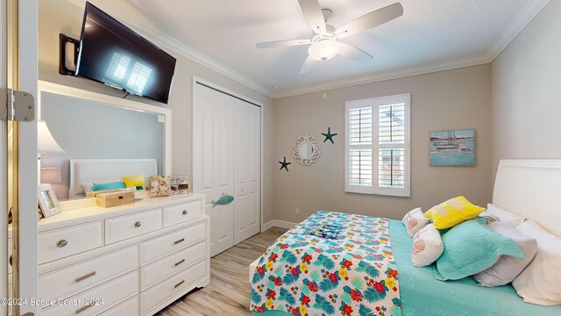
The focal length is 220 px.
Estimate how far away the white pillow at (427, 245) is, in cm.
148.5
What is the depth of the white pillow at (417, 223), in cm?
205.3
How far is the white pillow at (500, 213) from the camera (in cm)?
184.0
